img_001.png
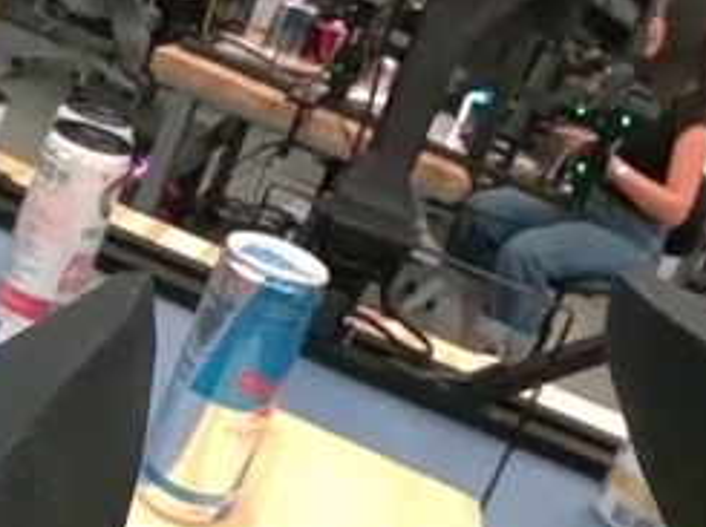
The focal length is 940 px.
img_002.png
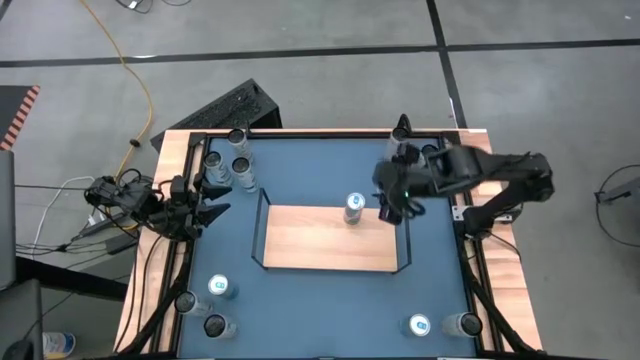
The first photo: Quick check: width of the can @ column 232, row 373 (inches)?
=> 1.9
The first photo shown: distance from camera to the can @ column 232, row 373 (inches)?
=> 16.5
